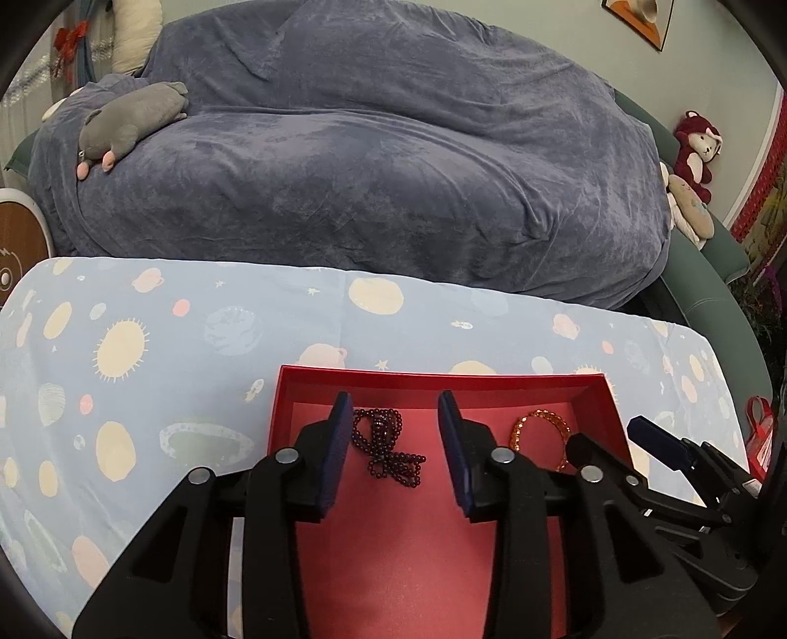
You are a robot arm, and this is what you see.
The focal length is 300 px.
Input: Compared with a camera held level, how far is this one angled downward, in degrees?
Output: ~49 degrees
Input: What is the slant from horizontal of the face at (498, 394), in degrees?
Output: ~89 degrees
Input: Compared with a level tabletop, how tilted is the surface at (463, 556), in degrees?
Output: ~2 degrees
